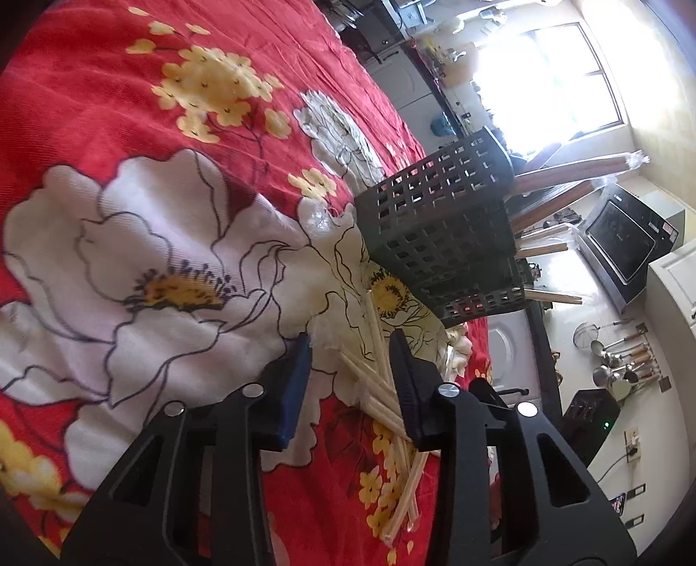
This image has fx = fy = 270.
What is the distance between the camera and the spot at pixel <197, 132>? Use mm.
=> It's 107 millimetres away.
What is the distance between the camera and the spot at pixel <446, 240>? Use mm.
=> It's 172 millimetres away.
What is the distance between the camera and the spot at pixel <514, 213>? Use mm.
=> It's 178 millimetres away.
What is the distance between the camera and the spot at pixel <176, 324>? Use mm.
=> It's 75 millimetres away.
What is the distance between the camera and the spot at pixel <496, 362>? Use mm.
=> It's 712 millimetres away.
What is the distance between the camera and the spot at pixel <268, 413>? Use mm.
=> It's 71 millimetres away.
